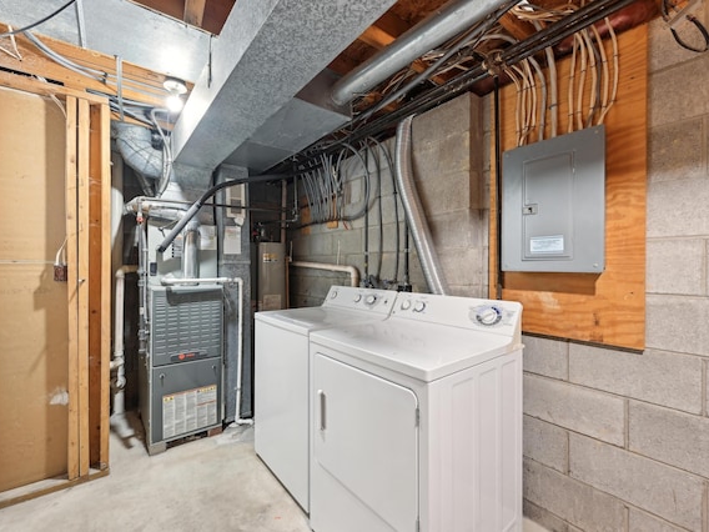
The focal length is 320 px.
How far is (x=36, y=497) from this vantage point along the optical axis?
184 centimetres

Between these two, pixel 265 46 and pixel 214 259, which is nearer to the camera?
pixel 265 46

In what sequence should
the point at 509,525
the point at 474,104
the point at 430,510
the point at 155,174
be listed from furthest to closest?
1. the point at 155,174
2. the point at 474,104
3. the point at 509,525
4. the point at 430,510

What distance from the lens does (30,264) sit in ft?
6.26

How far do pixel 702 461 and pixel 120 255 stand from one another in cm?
382

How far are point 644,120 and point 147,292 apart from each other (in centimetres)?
307

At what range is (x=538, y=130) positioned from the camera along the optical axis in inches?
62.6

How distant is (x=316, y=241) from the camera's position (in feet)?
10.5

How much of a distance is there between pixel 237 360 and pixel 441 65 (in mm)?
2573

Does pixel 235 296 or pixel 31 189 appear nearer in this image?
pixel 31 189

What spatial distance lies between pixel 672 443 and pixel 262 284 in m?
2.89

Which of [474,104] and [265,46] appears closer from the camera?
[265,46]

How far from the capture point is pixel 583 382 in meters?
1.47

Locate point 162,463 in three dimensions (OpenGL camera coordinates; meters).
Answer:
(-1.31, -1.35, -2.16)

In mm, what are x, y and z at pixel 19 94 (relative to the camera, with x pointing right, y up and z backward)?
(-1987, 1018, -1872)

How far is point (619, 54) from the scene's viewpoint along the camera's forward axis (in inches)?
53.5

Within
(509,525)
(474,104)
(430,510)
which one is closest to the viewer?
(430,510)

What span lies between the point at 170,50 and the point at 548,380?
2.49 metres

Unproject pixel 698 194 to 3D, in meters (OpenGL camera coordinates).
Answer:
(1.28, 0.27, -1.19)

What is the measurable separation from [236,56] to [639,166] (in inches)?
68.0

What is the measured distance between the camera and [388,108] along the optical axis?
2.25 meters

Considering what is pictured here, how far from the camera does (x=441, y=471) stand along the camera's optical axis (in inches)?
43.1

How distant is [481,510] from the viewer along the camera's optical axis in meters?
1.27
